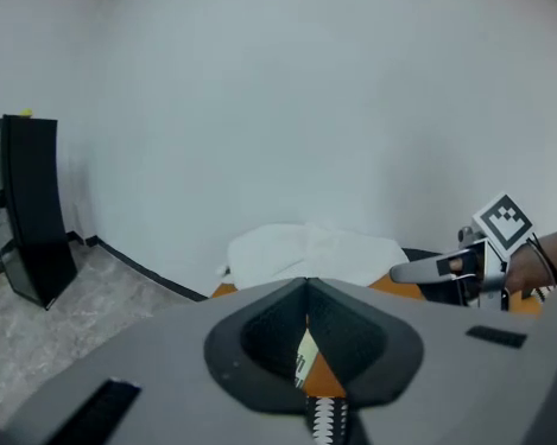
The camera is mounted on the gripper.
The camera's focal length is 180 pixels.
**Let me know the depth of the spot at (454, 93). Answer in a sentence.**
Looking through the camera, the spot at (454, 93) is about 36.8 cm away.

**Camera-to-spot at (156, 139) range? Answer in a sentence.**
From the lens, the spot at (156, 139) is about 75.8 cm away.

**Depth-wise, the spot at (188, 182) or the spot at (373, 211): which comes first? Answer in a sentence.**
From the camera's viewpoint, the closer of the spot at (188, 182) and the spot at (373, 211) is the spot at (373, 211).

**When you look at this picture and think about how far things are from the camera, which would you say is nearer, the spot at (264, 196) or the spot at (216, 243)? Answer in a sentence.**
Of the spot at (264, 196) and the spot at (216, 243), the shallower in depth is the spot at (264, 196).

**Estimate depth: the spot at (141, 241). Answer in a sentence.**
Seen from the camera, the spot at (141, 241) lies at a depth of 103.3 cm.

